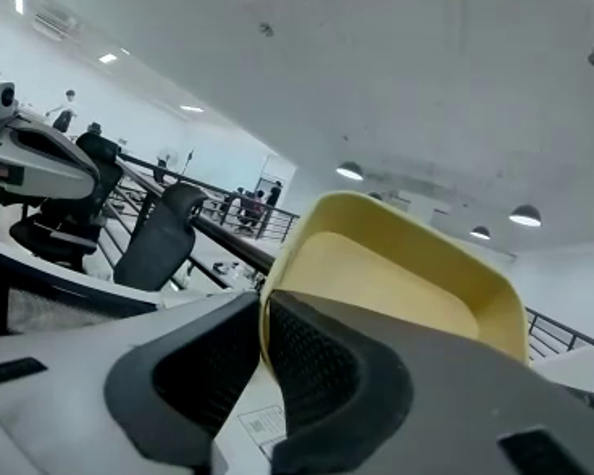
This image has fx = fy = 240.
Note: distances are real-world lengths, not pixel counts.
Can you estimate how far point (431, 34) is from point (179, 39)?
roughly 10.4 feet
is point (179, 39) more distant from the lens than point (87, 149)
Reply YES or NO.
YES
Is it the case that point (431, 34) lies farther from the camera than point (100, 196)? Reply YES or NO.
YES
